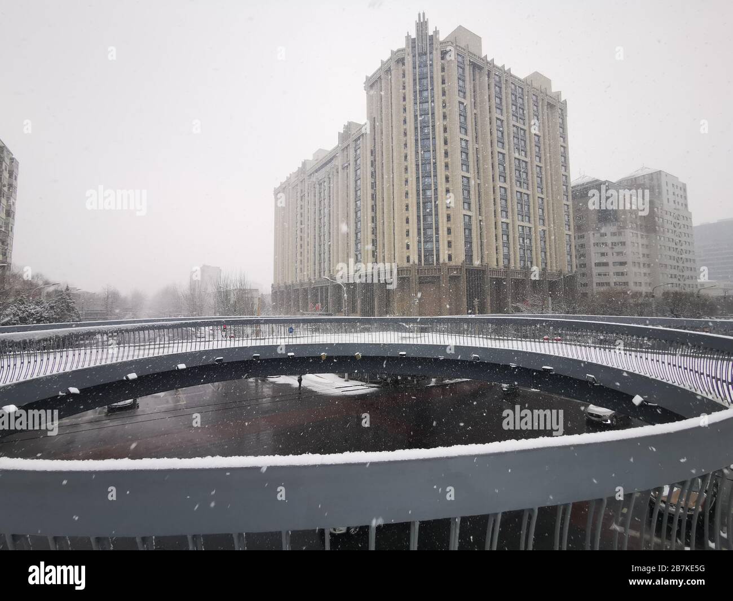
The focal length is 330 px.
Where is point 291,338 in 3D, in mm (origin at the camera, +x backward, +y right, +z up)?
(-15727, -3564, -1829)

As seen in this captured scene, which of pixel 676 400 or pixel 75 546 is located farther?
pixel 676 400

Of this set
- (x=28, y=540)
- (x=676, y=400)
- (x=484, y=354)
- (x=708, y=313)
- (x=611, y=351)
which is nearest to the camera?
(x=28, y=540)

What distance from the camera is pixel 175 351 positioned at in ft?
43.0

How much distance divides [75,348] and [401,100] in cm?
5596

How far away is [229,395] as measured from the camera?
3123 cm

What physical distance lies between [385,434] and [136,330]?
596 inches

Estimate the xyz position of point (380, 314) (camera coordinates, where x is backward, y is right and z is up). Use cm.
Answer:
(-5503, 240, -235)

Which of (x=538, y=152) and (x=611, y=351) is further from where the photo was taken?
(x=538, y=152)

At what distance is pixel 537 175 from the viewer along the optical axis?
202 feet

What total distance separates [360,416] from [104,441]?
53.2ft

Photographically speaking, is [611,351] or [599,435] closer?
[599,435]

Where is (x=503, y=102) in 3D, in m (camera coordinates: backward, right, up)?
(-56.72, 23.52, 33.95)

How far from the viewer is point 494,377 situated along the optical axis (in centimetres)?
1434

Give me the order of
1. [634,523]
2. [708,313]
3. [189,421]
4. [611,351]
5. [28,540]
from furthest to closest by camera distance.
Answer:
[708,313], [189,421], [611,351], [634,523], [28,540]

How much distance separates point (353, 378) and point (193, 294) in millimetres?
37137

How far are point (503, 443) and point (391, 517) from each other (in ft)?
2.92

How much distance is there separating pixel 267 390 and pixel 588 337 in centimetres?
2826

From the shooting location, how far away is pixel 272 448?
18859mm

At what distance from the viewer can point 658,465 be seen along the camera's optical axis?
8.23ft

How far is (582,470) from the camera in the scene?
2363 millimetres

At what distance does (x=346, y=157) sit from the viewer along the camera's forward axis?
6856 cm

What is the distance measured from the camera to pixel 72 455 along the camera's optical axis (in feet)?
57.7
